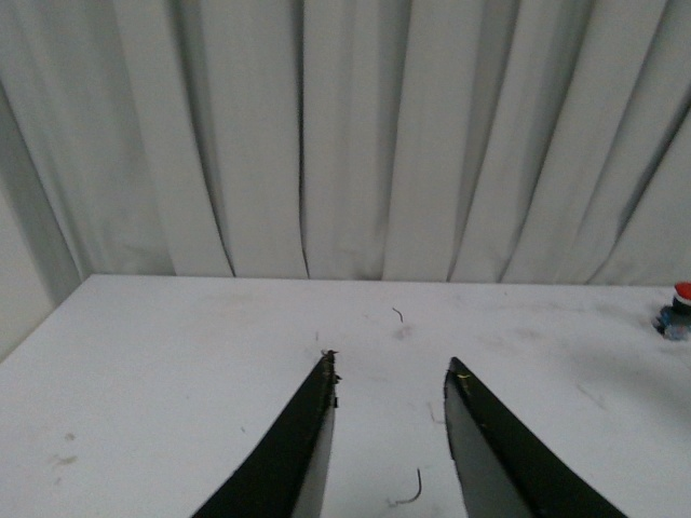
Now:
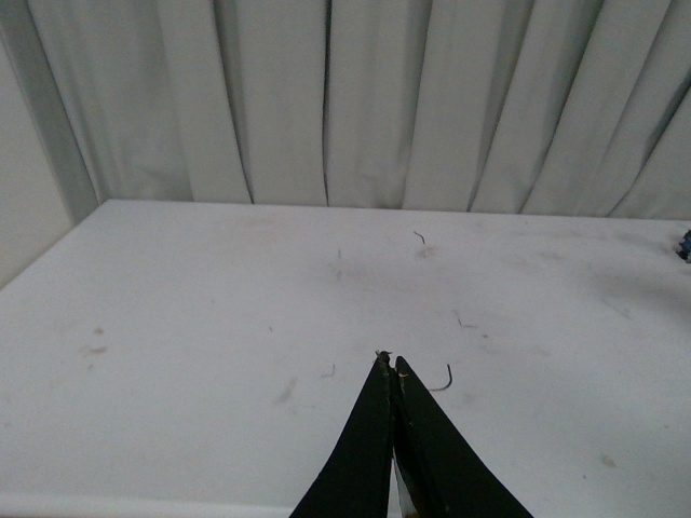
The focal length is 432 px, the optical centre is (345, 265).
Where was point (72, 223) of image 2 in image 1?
[53, 306]
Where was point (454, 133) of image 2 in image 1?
[429, 212]
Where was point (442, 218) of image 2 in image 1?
[421, 290]
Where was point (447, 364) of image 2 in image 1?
[417, 469]
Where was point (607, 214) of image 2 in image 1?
[586, 281]
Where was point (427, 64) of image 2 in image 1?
[398, 151]
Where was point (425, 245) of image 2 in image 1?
[403, 324]
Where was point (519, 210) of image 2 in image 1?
[499, 279]
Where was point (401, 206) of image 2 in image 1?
[380, 277]
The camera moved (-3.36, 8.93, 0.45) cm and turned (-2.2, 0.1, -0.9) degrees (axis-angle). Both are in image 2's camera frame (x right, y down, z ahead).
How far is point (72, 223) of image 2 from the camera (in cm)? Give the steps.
Match in image 1: (53, 306)
Lens distortion: small
Corrected for the turn = (53, 306) rotated by (2.2, -0.1, 0.9) degrees = (52, 285)
Parallax in y = 285 - 223 = 62 px
Pixels from centre = 285 - 265 = 20 px
Depth = (focal length × move down - pixels from centre × move ahead) / parallax = (432 × 8.93 - 20 × 0.45) / 62 = (3857.76 - 9) / 62 = 3848.76 / 62 = 62.1 cm
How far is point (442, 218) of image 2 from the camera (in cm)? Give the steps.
Match in image 1: (421, 290)
Lens distortion: small
Corrected for the turn = (421, 290) rotated by (2.2, -0.1, 0.9) degrees = (420, 275)
Parallax in y = 275 - 218 = 57 px
Pixels from centre = 275 - 265 = 10 px
Depth = (focal length × move down - pixels from centre × move ahead) / parallax = (432 × 8.93 - 10 × 0.45) / 57 = (3857.76 - 4.5) / 57 = 3853.26 / 57 = 67.6 cm
